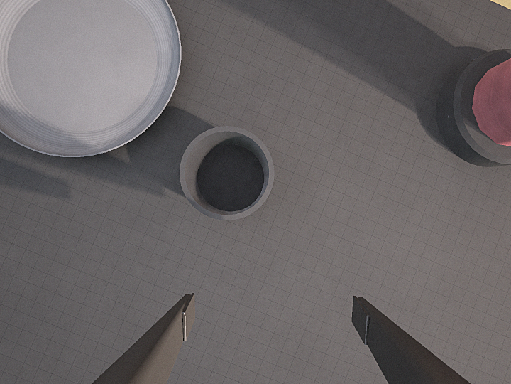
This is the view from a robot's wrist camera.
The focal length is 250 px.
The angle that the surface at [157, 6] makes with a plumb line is 64°.
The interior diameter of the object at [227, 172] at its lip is 53 millimeters.
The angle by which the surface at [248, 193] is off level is 0°.
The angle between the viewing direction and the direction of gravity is 3°.
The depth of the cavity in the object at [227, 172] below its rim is 37 millimeters.
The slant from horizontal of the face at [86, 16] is 0°.
